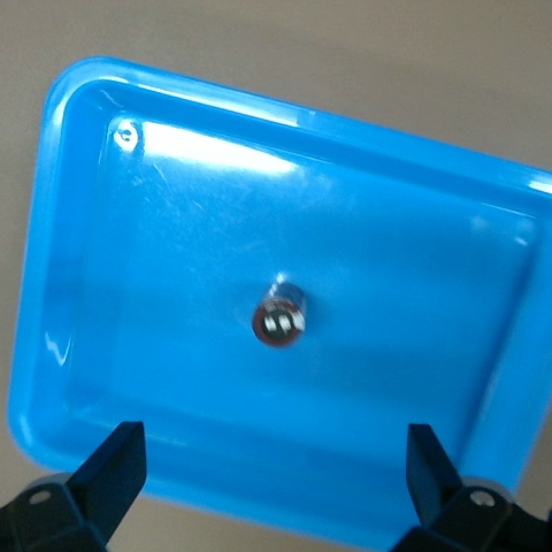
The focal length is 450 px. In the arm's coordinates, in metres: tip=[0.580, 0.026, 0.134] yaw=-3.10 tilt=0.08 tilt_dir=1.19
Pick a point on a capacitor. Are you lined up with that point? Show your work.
Capacitor: at (278, 316)
Spot straight below the gripper: (295, 338)
Gap right in the picture ≈ -0.007 m
Gap up in the picture ≈ 0.026 m
Picture right, in the arm's axes = (cos(yaw), sin(yaw)) = (cos(-3.10), sin(-3.10)) = (-0.999, -0.042)
Picture up, in the arm's axes = (-sin(yaw), cos(yaw)) = (0.042, -0.999)
Move = gap right * picture right + gap up * picture up = -0.007 * (-0.999, -0.042) + 0.026 * (0.042, -0.999) = (0.008, -0.026) m
Target = tip + move = (0.580, 0.026) + (0.008, -0.026) = (0.588, 0.000) m
Distance to move = sqrt(0.008^2 + (-0.026)^2) = 0.027 m
Lined up (within 0.02 m)? 0.027 >= 0.02, so no
